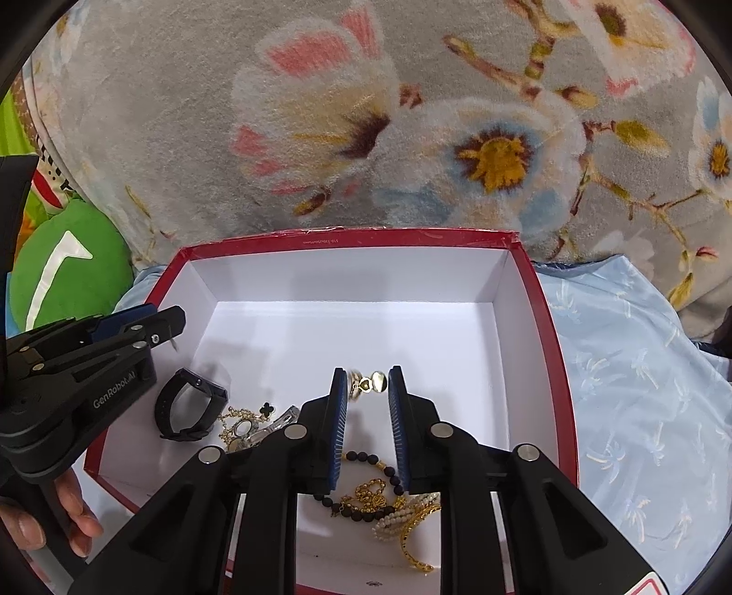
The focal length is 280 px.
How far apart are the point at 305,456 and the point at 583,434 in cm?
25.1

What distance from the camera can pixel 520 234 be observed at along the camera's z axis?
10.82 inches

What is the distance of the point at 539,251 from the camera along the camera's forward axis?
290mm

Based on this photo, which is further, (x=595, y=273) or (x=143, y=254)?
(x=143, y=254)

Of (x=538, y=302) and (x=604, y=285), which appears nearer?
(x=538, y=302)

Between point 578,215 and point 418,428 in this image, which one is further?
point 578,215

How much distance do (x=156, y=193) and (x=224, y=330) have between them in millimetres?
230

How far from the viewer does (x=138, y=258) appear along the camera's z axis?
431mm

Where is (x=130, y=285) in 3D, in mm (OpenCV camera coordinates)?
(-491, -45, 433)

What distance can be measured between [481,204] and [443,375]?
16.8cm

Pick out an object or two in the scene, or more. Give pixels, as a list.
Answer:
- gold heart earring (368, 384)
- pearl bracelet (397, 519)
- gold bangle (411, 546)
- black band (190, 405)

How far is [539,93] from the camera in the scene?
14.5cm

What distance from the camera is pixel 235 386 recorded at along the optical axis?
0.804 feet

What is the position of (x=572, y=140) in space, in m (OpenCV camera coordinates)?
(0.179, -0.147, 0.167)

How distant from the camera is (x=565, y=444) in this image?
0.110 m

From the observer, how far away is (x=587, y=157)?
6.94 inches

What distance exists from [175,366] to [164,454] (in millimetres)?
95

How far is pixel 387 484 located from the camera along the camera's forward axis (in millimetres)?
180
